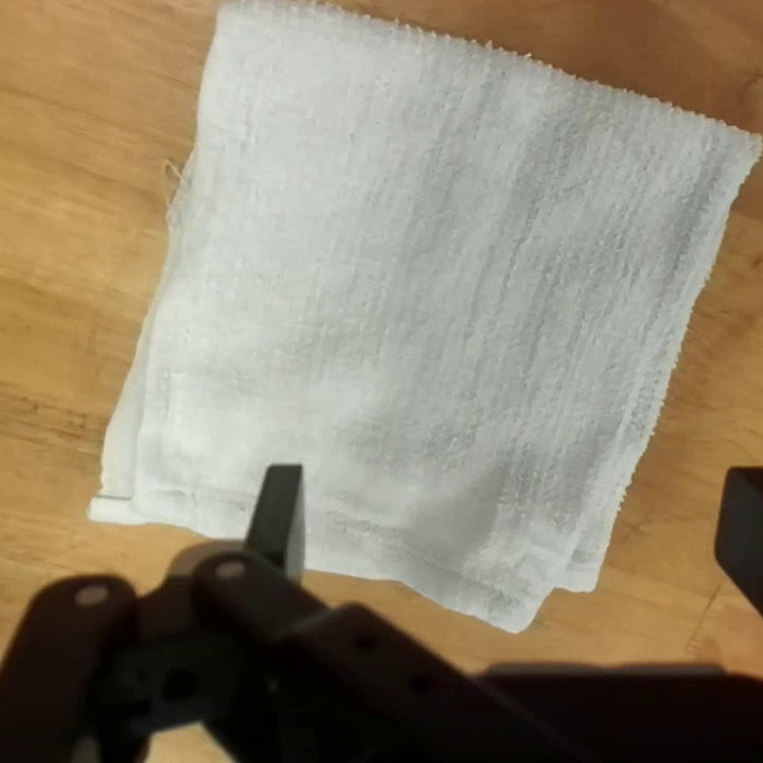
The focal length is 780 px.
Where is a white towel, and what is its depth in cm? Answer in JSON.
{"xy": [451, 208], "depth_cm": 28.5}
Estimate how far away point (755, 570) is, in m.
0.15
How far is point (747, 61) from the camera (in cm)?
27.8
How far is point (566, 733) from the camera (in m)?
0.08
